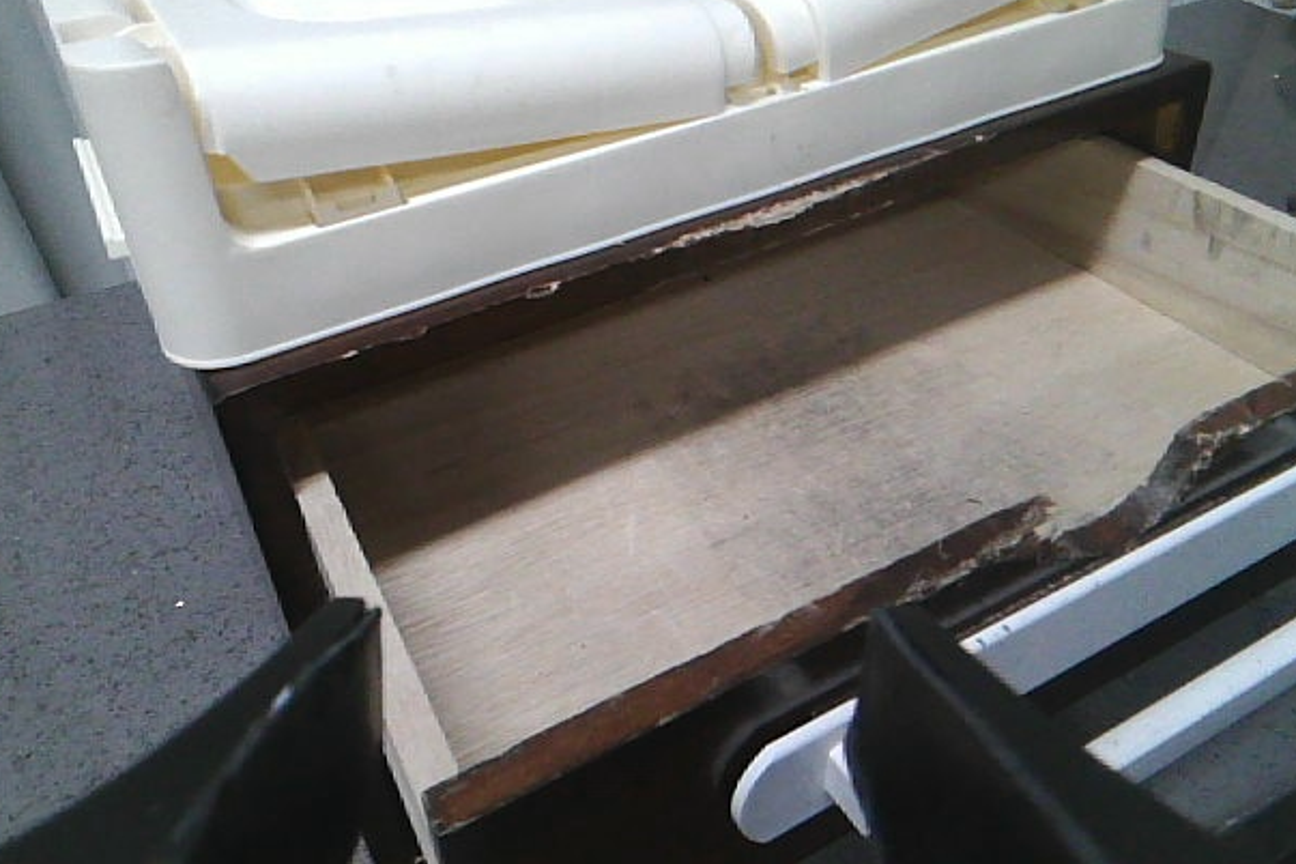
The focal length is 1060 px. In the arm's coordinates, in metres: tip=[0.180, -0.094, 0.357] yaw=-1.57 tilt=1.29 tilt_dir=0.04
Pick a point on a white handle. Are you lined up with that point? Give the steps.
White handle: pixel (1052, 624)
Going straight down, the gripper lands: below the picture
Error right in the picture ≈ 0.084 m
Error up in the picture ≈ 0.074 m
Picture right, in the arm's axes = (cos(yaw), sin(yaw)) = (cos(-1.57), sin(-1.57)) = (0.001, -1.000)
Picture up, in the arm's axes = (-sin(yaw), cos(yaw)) = (1.000, 0.001)
Move = error right × picture right + error up × picture up = 0.084 × (0.001, -1.000) + 0.074 × (1.000, 0.001) = (0.074, -0.084) m
Goal = tip + move = (0.180, -0.094) + (0.074, -0.084) = (0.254, -0.178) m
Length of the move = √(0.074² + (-0.084)²) = 0.112 m
Lined up (within 0.02 m)? 0.112 ≥ 0.02, so no
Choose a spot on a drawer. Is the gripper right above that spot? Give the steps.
Drawer: pixel (751, 443)
Going straight down, the gripper lands: below the picture
Error right in the picture ≈ 0.032 m
Error up in the picture ≈ 0.189 m
Picture right, in the arm's axes = (cos(yaw), sin(yaw)) = (cos(-1.57), sin(-1.57)) = (0.001, -1.000)
Picture up, in the arm's axes = (-sin(yaw), cos(yaw)) = (1.000, 0.001)
Move = error right × picture right + error up × picture up = 0.032 × (0.001, -1.000) + 0.189 × (1.000, 0.001) = (0.189, -0.032) m
Goal = tip + move = (0.180, -0.094) + (0.189, -0.032) = (0.369, -0.126) m
Length of the move = √(0.189² + (-0.032)²) = 0.192 m
Lined up (within 0.02 m)? 0.192 ≥ 0.02, so no
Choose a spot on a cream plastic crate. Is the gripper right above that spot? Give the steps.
Cream plastic crate: pixel (473, 97)
Going straight down, the gripper lands: below the picture
Error right in the picture ≈ -0.034 m
Error up in the picture ≈ 0.164 m
Picture right, in the arm's axes = (cos(yaw), sin(yaw)) = (cos(-1.57), sin(-1.57)) = (0.001, -1.000)
Picture up, in the arm's axes = (-sin(yaw), cos(yaw)) = (1.000, 0.001)
Move = error right × picture right + error up × picture up = -0.034 × (0.001, -1.000) + 0.164 × (1.000, 0.001) = (0.164, 0.034) m
Goal = tip + move = (0.180, -0.094) + (0.164, 0.034) = (0.344, -0.060) m
Length of the move = √(0.164² + 0.034²) = 0.167 m
Lined up (within 0.02 m)? 0.167 ≥ 0.02, so no
